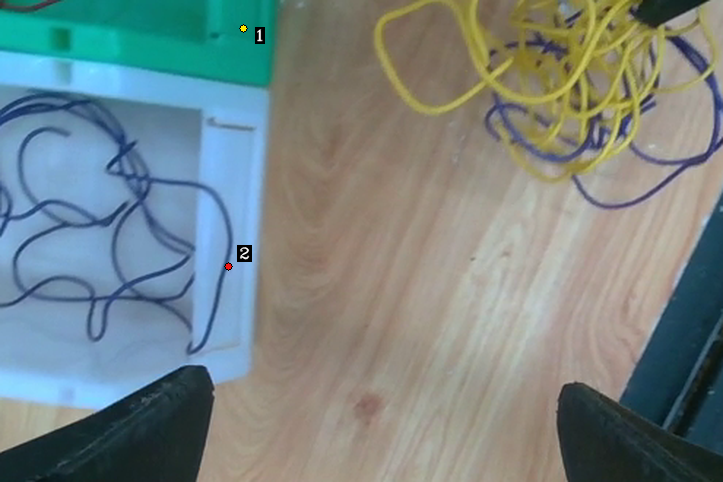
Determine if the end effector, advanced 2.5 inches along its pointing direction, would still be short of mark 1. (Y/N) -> Y
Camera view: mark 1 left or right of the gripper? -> left
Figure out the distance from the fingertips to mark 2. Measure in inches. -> 5.0 inches
